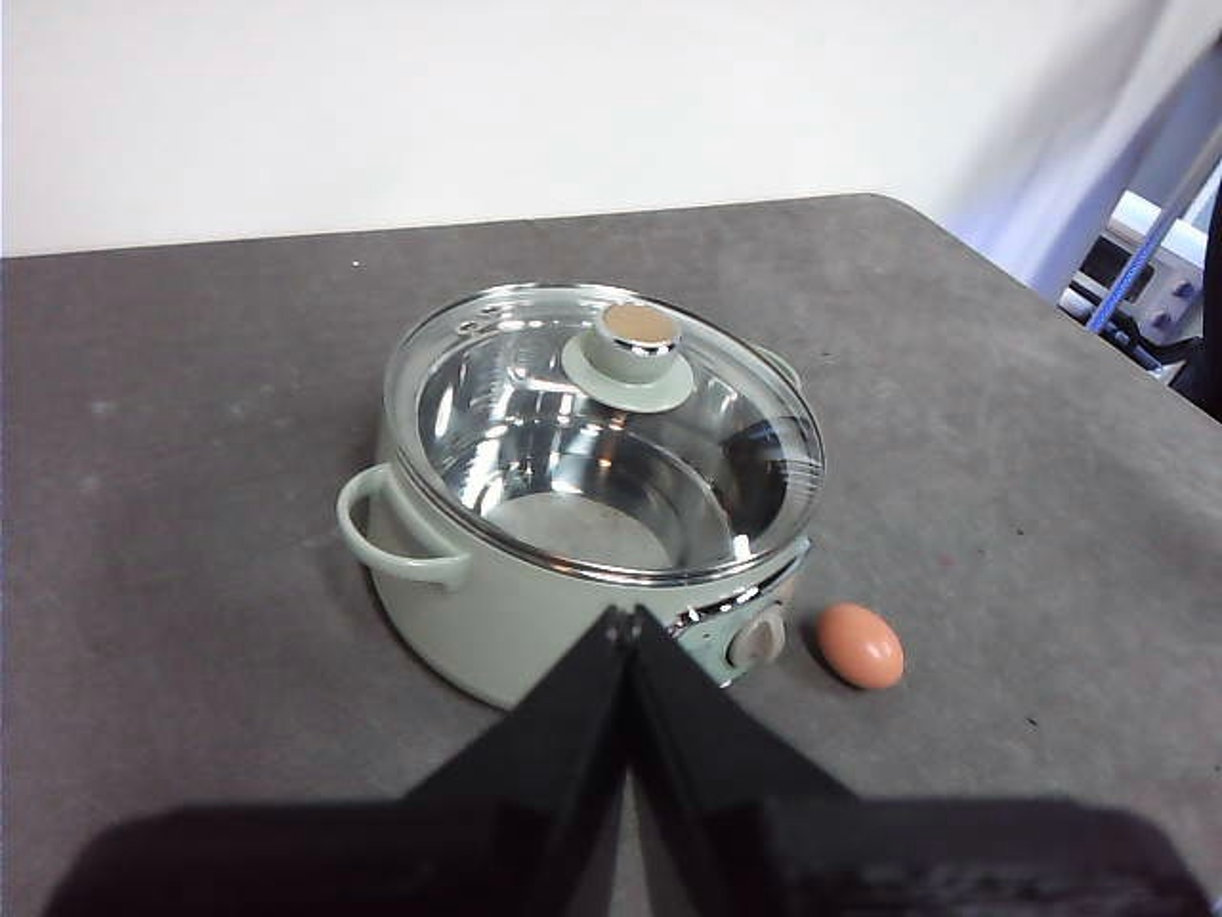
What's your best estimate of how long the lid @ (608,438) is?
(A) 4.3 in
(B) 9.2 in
B
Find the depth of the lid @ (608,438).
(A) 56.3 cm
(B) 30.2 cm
A
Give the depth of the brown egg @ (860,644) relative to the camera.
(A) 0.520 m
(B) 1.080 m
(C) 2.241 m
A
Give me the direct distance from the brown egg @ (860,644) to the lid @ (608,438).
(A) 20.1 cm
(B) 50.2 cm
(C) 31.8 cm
A
